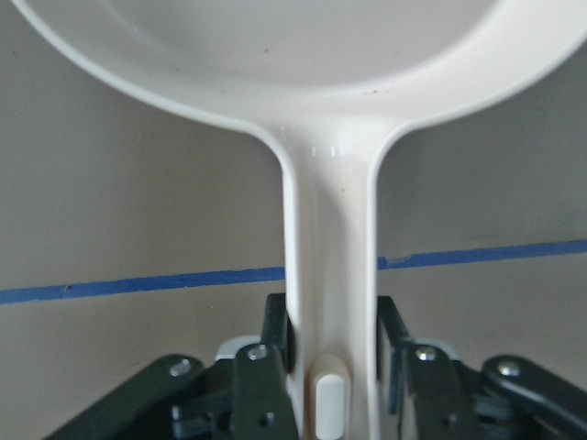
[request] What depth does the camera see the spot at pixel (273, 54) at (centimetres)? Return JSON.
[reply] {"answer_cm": 19.2}
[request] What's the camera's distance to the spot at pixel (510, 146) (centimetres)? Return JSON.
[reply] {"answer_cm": 23.9}
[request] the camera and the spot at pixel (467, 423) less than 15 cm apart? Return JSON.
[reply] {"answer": true}
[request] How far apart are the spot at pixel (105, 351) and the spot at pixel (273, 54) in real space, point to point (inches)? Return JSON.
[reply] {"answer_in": 7.8}
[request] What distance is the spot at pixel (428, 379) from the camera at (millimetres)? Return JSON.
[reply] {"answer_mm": 93}
